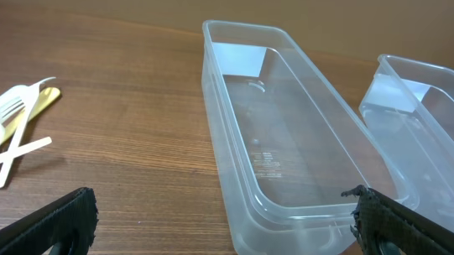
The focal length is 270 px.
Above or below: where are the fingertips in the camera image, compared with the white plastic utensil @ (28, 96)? below
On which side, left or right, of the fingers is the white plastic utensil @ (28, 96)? left
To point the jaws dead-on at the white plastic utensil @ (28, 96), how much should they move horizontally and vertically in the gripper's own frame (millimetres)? left 240 millimetres, then down 62 millimetres
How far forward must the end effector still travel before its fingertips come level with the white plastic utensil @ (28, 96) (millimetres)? ~226 millimetres
